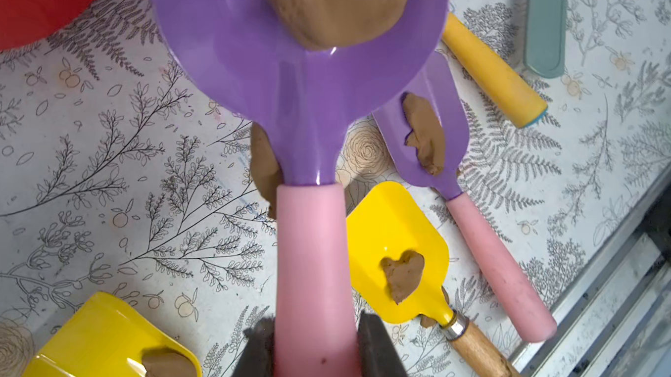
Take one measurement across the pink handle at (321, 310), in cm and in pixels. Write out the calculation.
Physical size ≈ 1.8 cm
Opposite edges: (276, 310), (353, 310)
Size in the image = 353 - 276 = 77 px
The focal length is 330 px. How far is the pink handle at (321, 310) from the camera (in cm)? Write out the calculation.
Distance = focal length * physical size / size in the image = 330 * 1.8 / 77 = 7.7 cm
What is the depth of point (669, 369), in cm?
27.3
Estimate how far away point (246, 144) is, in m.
0.240
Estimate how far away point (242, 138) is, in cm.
24.0
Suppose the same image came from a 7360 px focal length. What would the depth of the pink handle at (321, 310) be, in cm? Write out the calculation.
Distance = focal length * physical size / size in the image = 7360 * 1.8 / 77 = 172.1 cm
